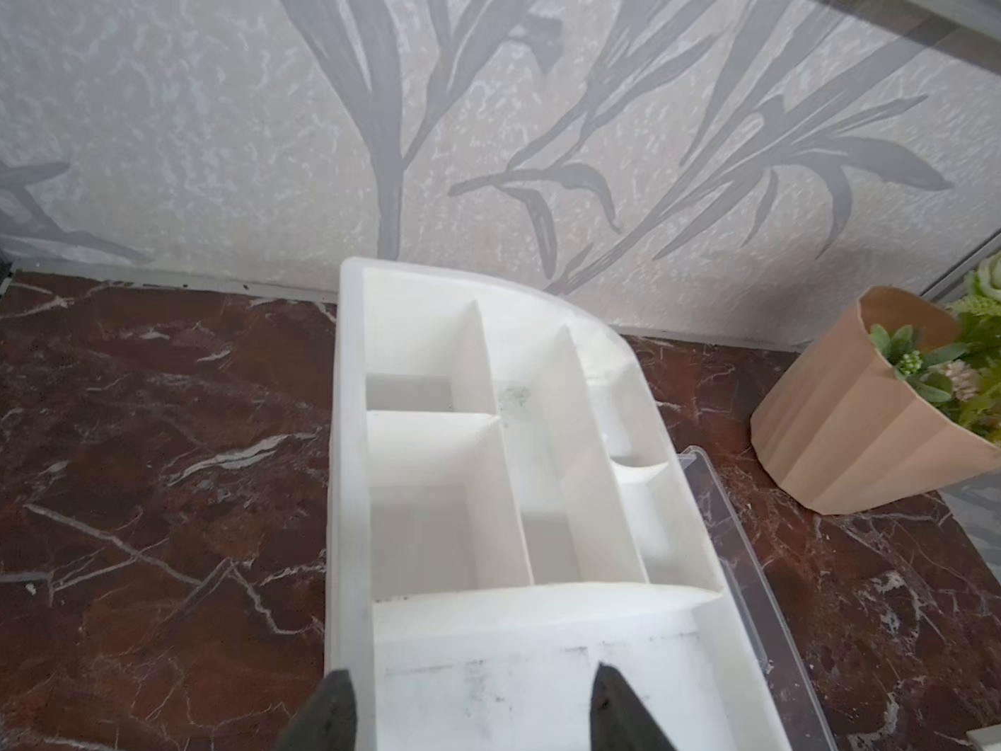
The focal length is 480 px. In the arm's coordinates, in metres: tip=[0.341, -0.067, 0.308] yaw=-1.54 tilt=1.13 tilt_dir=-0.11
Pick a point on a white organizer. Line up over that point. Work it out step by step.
White organizer: at (524, 561)
Going straight down, the gripper lands at: (399, 738)
Gap right in the image ≈ 0.030 m
Gap up in the image ≈ 0.044 m
Image right, in the arm's axes = (cos(yaw), sin(yaw)) = (cos(-1.54), sin(-1.54)) = (0.031, -1.000)
Image up, in the arm's axes = (-sin(yaw), cos(yaw)) = (1.000, 0.031)
Move = gap right * image right + gap up * image up = 0.030 * (0.031, -1.000) + 0.044 * (1.000, 0.031) = (0.045, -0.029) m
New position = tip + move = (0.341, -0.067) + (0.045, -0.029) = (0.386, -0.096) m
Length of the move = sqrt(0.045^2 + (-0.029)^2) = 0.054 m
Lined up before the move (within 0.02 m)? 0.054 >= 0.02, so no
